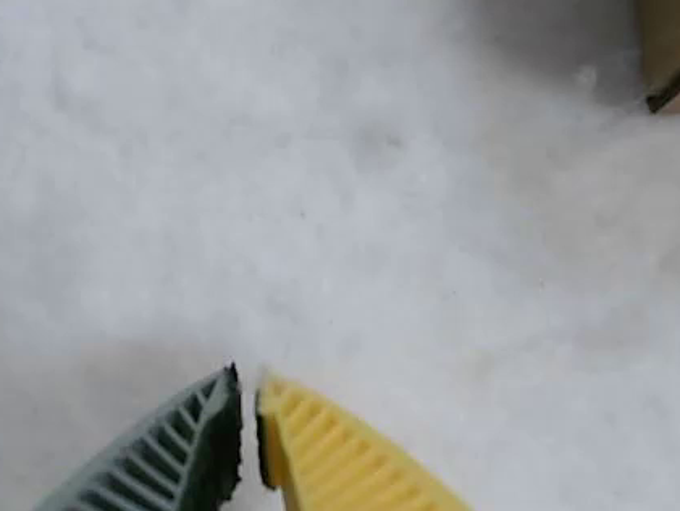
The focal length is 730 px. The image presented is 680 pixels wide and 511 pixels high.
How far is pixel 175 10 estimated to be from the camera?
171mm

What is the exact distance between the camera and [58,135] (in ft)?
0.543

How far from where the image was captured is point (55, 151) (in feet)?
0.540

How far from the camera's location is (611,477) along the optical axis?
15.0 centimetres

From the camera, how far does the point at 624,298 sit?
0.514 ft

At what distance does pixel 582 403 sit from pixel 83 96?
0.129 meters

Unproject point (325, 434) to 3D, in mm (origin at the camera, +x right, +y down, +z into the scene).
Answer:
(-2, 28, 113)

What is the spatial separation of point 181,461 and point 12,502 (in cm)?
6.8

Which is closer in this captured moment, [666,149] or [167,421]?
[167,421]

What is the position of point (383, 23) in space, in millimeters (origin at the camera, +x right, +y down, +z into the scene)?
(10, -53, 167)

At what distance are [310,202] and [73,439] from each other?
0.236ft

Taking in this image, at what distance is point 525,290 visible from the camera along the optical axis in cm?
15.7

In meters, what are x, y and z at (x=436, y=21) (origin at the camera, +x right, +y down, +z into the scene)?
(0.022, -0.053, 0.167)

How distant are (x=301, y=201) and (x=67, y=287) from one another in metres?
0.056

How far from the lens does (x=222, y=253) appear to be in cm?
15.9

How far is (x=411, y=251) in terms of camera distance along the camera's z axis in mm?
159

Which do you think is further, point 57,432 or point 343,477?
point 57,432

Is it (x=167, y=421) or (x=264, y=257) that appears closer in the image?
(x=167, y=421)

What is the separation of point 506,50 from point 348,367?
0.258 ft

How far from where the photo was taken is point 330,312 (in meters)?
0.157

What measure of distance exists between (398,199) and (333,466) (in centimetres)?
7.1
